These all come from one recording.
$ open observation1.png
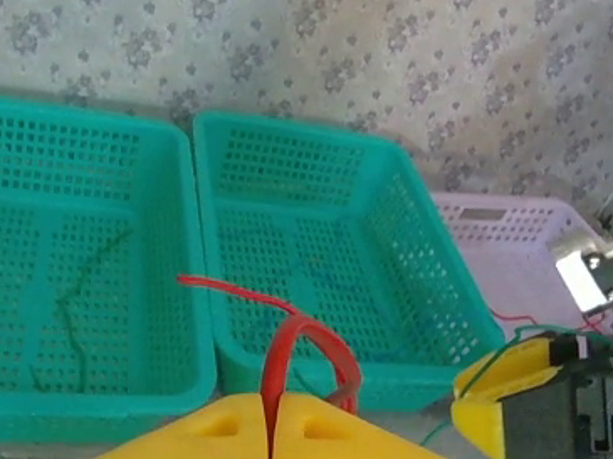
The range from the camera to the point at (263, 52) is 28 inches.
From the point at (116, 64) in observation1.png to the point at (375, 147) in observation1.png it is 12 inches.
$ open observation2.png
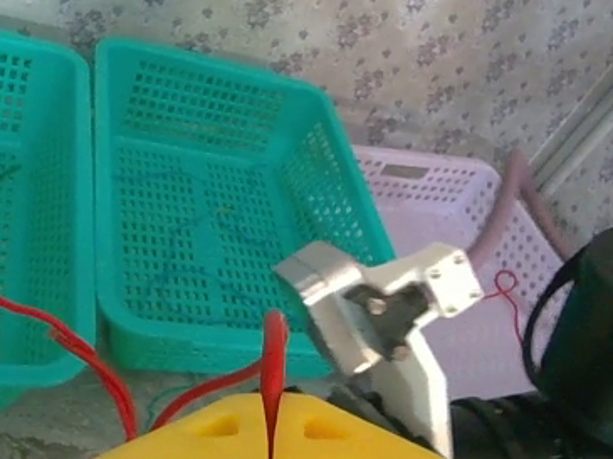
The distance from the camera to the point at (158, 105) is 27 inches.
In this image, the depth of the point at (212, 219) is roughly 26 inches.
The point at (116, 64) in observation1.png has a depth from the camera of 27 inches.
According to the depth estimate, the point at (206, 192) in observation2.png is 27 inches from the camera.
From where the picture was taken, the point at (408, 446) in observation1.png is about 3 inches away.
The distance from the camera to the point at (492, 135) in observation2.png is 38 inches.
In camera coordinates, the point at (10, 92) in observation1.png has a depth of 26 inches.
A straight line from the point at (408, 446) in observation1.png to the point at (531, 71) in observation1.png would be 33 inches long.
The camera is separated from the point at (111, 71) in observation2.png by 25 inches.
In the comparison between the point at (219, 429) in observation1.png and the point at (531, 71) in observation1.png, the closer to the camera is the point at (219, 429) in observation1.png.
